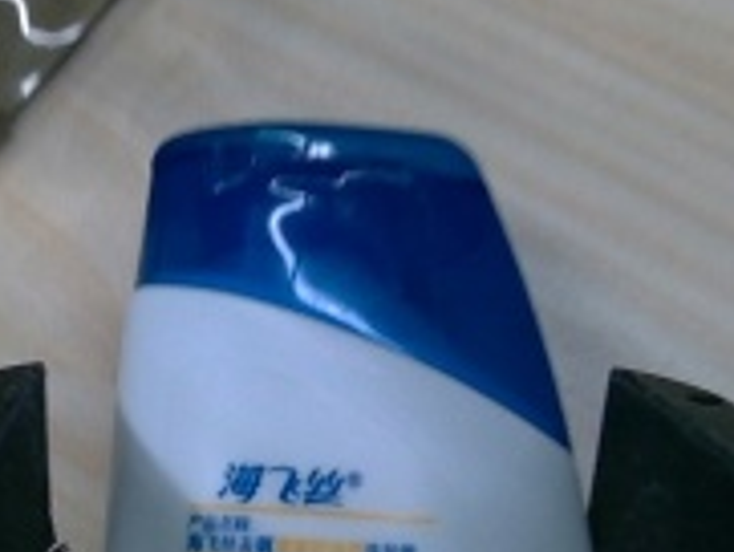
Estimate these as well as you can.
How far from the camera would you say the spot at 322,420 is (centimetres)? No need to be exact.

Roughly 9 cm.

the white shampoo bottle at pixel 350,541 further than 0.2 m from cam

No.

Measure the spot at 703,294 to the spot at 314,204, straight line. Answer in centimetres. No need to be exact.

My estimate is 7 cm.

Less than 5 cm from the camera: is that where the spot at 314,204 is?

No.

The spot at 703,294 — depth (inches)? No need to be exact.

That's 5 in.

